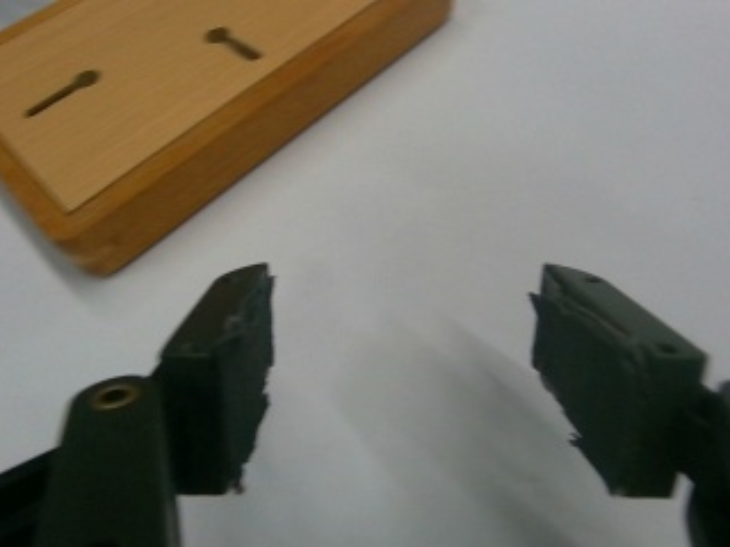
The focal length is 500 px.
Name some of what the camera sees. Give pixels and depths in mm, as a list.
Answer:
- board (163, 78): 164 mm

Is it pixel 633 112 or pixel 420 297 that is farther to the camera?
pixel 633 112

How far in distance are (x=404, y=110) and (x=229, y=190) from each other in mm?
67

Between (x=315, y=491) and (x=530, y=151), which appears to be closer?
(x=315, y=491)

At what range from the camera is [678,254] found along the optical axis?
13.4 cm

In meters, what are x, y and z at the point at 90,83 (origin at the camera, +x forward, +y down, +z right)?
(0.167, -0.065, -0.094)

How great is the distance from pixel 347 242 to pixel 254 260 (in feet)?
0.093

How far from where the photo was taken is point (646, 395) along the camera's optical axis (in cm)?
6.5

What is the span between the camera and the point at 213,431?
0.068 metres

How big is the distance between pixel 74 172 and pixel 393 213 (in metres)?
0.095

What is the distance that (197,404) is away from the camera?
2.65 inches

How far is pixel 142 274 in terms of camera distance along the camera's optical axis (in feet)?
0.492

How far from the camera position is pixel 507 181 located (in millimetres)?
154

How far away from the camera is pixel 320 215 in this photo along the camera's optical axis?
0.156 m

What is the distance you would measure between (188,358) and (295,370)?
6.4 cm

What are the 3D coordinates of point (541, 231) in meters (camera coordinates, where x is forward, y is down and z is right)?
(0.143, -0.012, 0.051)

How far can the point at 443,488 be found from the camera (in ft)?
0.361
